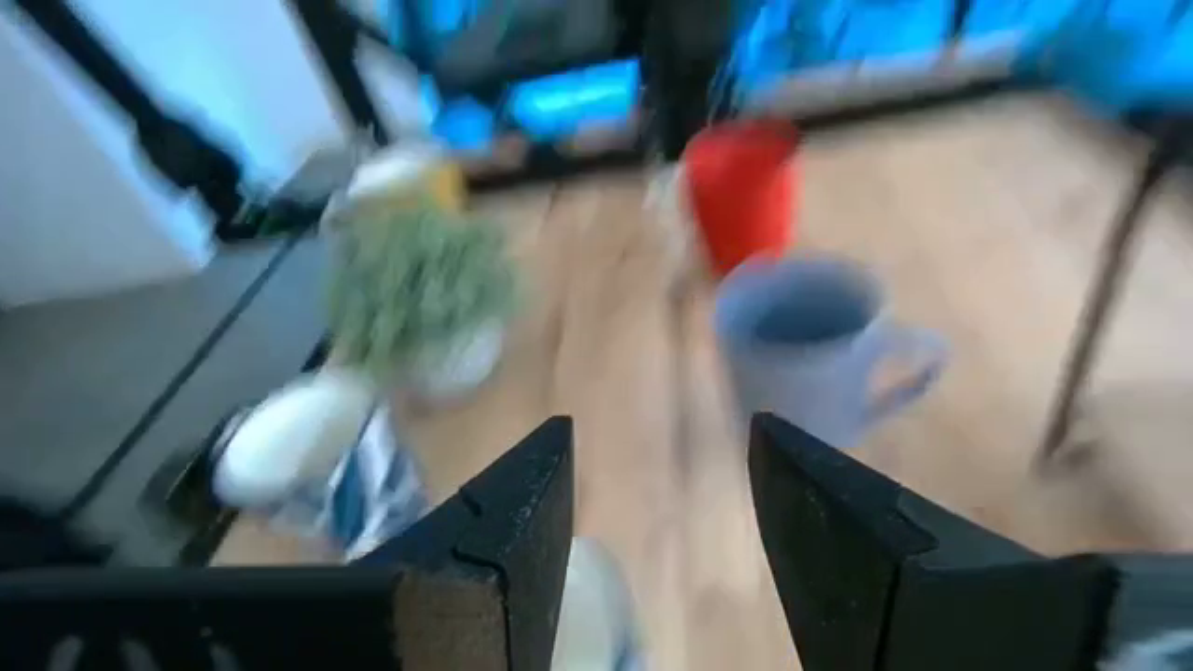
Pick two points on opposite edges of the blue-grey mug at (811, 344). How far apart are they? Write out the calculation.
Actual span ≈ 12.1 cm
Edges: (715, 314), (932, 382)
Span in pixels = √((932 - 715)² + (382 - 314)²) = 227 px
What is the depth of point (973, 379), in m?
0.380
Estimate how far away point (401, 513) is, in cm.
33.9
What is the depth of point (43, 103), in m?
2.425
